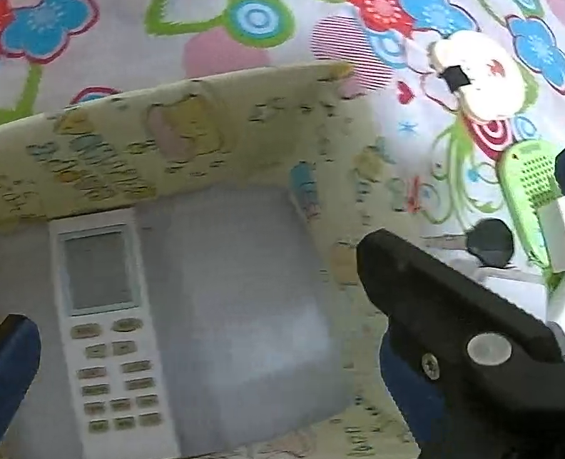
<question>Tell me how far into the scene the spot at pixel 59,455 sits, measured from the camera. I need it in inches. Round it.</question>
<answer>7 inches</answer>
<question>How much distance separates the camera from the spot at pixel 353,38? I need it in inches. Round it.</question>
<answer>11 inches</answer>
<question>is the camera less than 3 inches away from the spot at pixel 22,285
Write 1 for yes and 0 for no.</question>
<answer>0</answer>
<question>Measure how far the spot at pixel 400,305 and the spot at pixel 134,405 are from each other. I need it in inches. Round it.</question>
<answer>6 inches</answer>
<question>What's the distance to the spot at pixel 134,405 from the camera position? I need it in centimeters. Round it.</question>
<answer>17 centimeters</answer>
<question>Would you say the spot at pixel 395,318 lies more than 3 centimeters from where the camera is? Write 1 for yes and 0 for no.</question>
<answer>1</answer>
